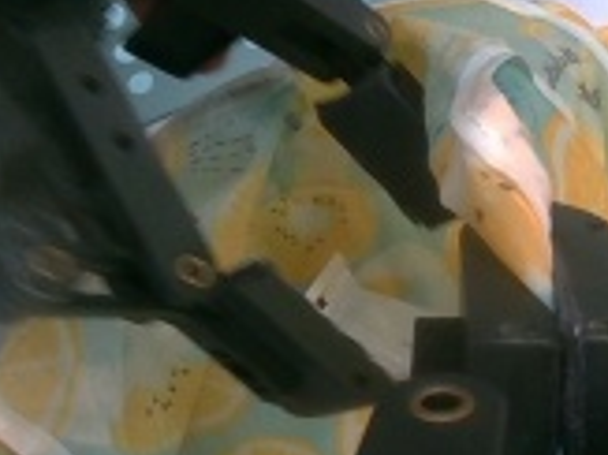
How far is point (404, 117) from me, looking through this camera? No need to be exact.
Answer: Approximately 18 centimetres.
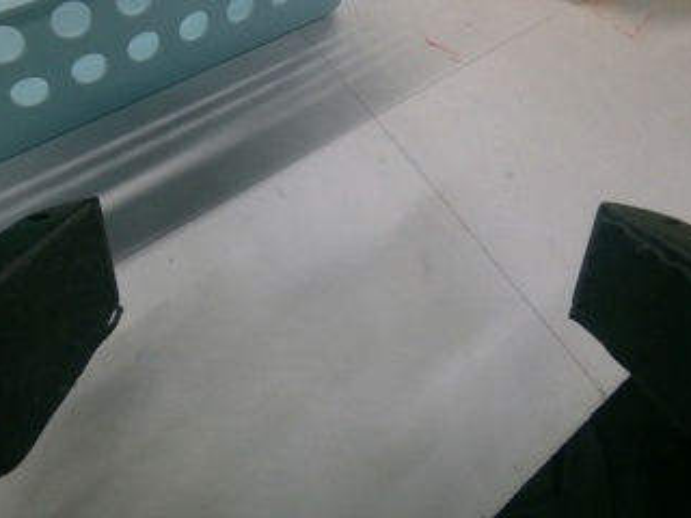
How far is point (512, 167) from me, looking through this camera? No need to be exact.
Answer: Approximately 16 centimetres.
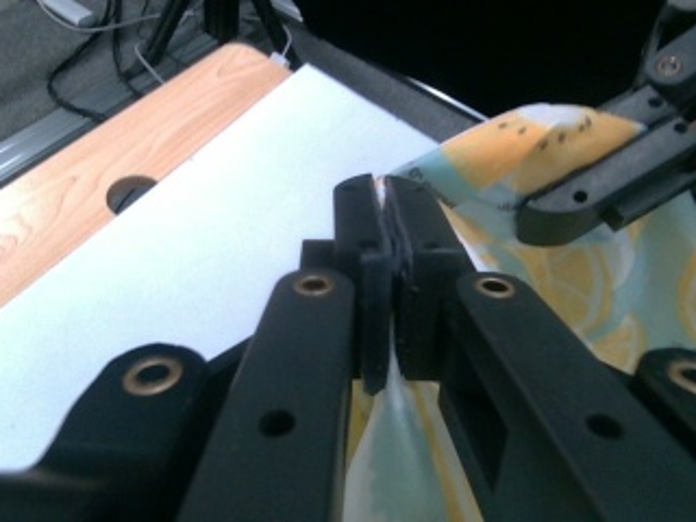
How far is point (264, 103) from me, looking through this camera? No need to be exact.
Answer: Approximately 50 centimetres.
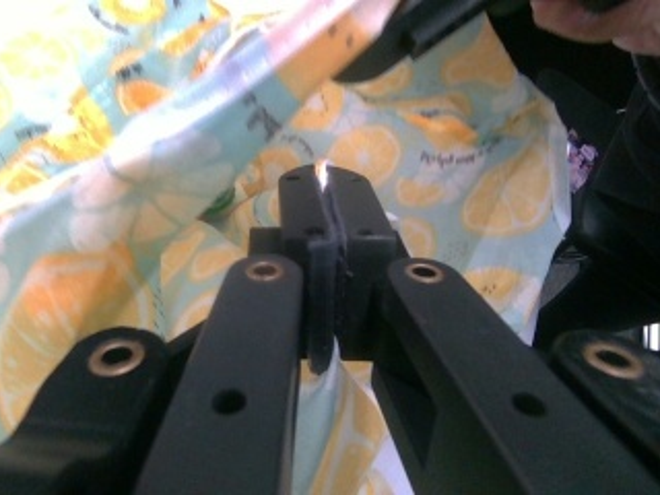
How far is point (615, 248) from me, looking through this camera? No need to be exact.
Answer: Approximately 38 centimetres.
